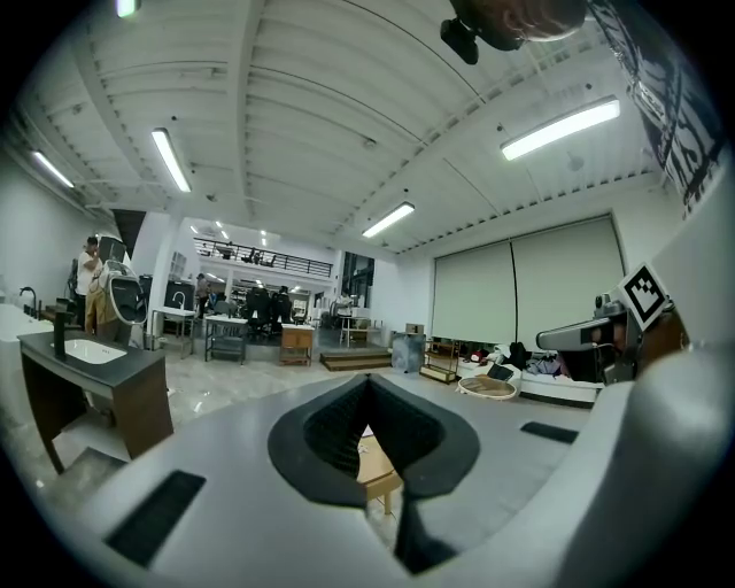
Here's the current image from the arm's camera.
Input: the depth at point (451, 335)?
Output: 3393 mm
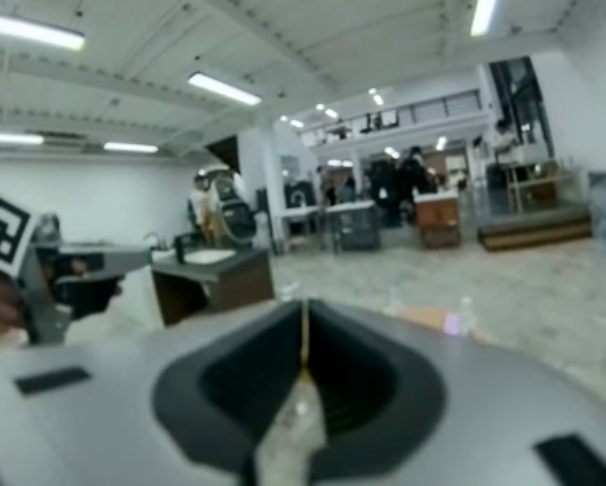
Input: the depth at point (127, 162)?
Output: 4861 mm
